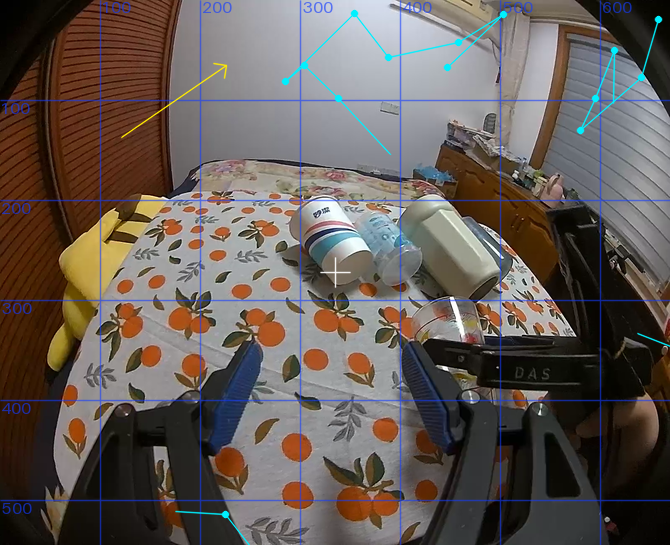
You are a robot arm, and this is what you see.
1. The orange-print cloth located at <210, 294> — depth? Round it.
Approx. 9 inches.
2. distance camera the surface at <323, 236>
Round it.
Approx. 10 inches.
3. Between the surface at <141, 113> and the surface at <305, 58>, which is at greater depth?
The surface at <305, 58>.
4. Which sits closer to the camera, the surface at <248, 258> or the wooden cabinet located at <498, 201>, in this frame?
The surface at <248, 258>.
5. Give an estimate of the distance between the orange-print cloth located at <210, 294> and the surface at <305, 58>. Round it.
Approx. 82 inches.
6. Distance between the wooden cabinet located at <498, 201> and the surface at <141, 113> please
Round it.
Approx. 81 inches.
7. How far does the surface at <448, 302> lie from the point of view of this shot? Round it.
Approx. 8 inches.
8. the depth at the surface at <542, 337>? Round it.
Approx. 6 inches.
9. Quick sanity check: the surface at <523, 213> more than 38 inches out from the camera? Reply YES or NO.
YES.
